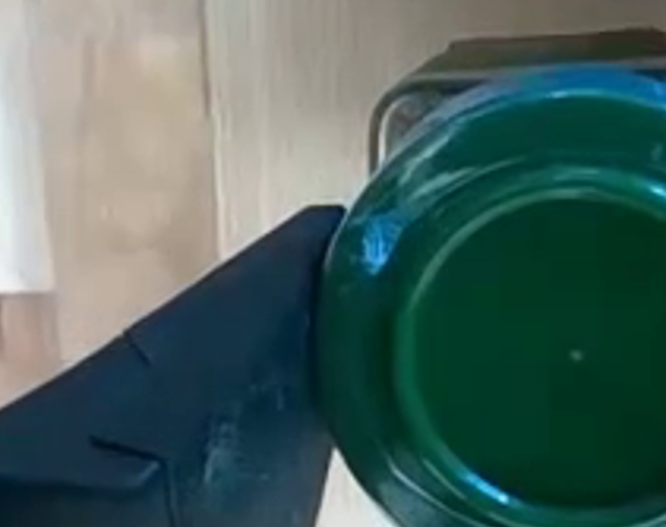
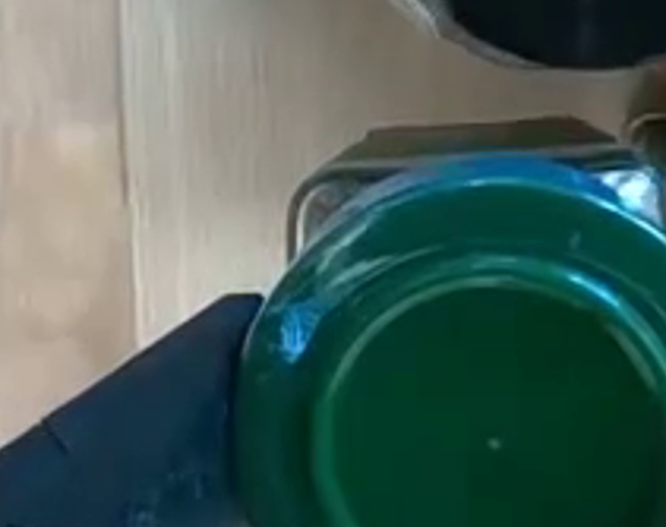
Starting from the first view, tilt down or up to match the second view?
Up
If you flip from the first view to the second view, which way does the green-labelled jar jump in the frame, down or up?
Down
